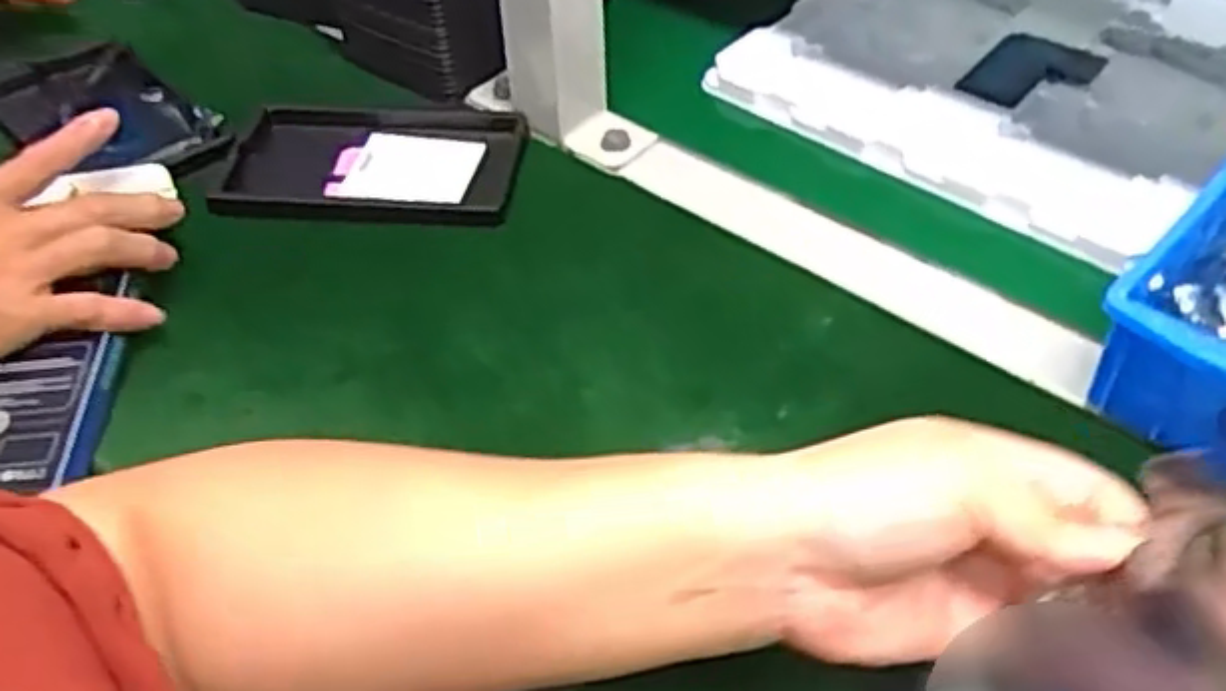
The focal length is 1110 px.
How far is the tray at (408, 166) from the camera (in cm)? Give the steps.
Edges: (230, 158), (517, 168)
Real size ~ 15.9 cm
Apparent size = sqrt((517 - 230)**2 + (168 - 158)**2) = 287 px
Depth = focal length * real size / apparent size = 1110 * 15.9 / 287 = 61.5 cm
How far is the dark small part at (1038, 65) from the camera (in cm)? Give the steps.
Edges: (954, 87), (1107, 60)
Real size ~ 9.0 cm
Apparent size = sqrt((1107 - 954)**2 + (87 - 60)**2) = 155 px
Depth = focal length * real size / apparent size = 1110 * 9.0 / 155 = 64.5 cm
